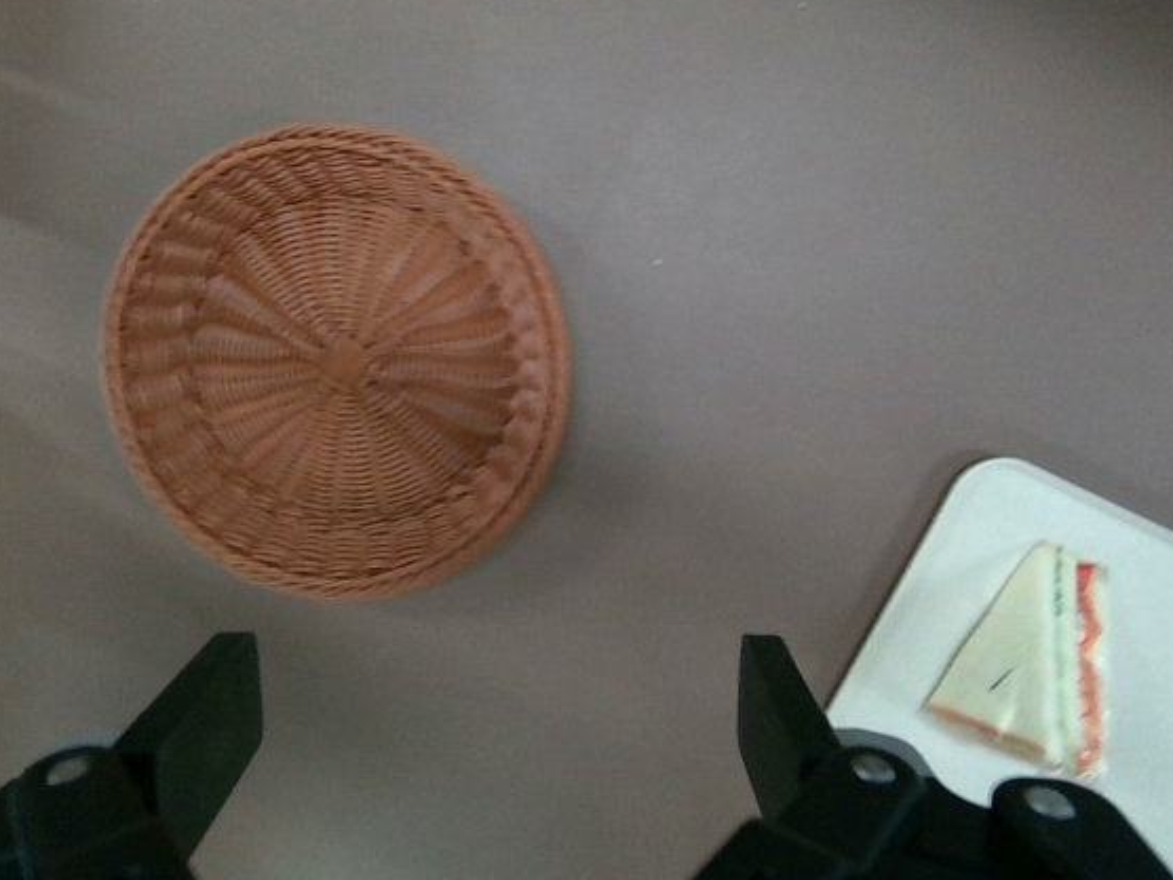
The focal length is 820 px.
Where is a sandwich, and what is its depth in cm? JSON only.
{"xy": [1026, 659], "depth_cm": 54.6}
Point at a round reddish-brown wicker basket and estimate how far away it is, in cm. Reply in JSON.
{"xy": [334, 359], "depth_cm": 54.3}
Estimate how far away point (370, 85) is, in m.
0.532
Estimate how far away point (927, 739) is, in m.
0.566
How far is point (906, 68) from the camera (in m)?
0.514
